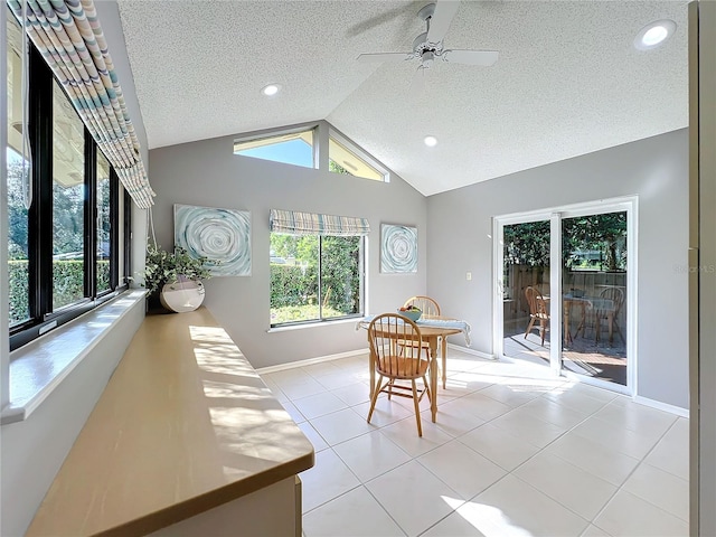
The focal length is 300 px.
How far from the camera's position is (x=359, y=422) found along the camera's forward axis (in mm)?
2537

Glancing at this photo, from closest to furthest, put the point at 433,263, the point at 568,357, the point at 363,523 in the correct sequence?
the point at 363,523, the point at 568,357, the point at 433,263

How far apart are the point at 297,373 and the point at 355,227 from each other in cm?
207

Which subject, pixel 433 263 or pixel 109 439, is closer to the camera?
pixel 109 439

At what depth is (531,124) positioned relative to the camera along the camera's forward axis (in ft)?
10.1

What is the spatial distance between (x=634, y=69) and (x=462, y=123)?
1.40 m

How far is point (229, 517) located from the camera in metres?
0.70

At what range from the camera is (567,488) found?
1.80m

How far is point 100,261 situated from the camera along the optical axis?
5.88 ft

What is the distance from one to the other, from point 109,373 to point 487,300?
411 cm

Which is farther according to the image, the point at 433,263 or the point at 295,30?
the point at 433,263

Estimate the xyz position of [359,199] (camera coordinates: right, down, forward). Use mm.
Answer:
(24, -1002, 4352)

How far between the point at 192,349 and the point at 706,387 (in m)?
2.13

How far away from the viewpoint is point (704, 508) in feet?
2.60

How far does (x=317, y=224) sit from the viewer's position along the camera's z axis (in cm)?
392

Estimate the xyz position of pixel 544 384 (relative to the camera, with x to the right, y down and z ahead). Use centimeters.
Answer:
(210, 131, 337)

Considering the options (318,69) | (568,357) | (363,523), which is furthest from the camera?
(568,357)

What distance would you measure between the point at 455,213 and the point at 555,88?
214cm

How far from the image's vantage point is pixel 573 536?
4.86ft

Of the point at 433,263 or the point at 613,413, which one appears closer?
the point at 613,413

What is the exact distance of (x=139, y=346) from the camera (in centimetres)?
183

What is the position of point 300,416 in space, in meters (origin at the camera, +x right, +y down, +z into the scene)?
(-0.51, 1.31, 2.63)

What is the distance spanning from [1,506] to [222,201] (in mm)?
3250
